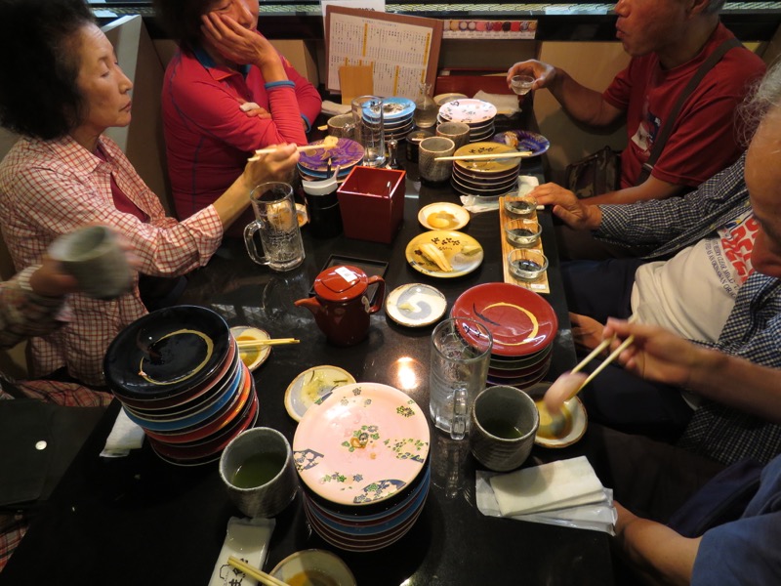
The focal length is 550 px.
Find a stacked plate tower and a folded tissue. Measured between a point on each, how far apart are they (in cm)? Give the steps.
Stacked plate tower: pixel (363, 465), depth ≈ 56.4 cm
Folded tissue: pixel (549, 495), depth ≈ 59.9 cm
Gap in the image plane ≈ 20.5 cm
Depth gap = 59.9 − 56.4 = 3.5 cm
Distance = √(gap in the image plane² + depth gap²) = √(20.5² + 3.5²) = 20.8 cm
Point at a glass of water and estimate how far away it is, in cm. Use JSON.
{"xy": [457, 372], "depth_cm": 64.6}
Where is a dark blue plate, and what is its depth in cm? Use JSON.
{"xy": [166, 353], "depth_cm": 64.6}
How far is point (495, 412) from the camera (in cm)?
65.3
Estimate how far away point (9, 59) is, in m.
0.807
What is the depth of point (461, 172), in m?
1.109
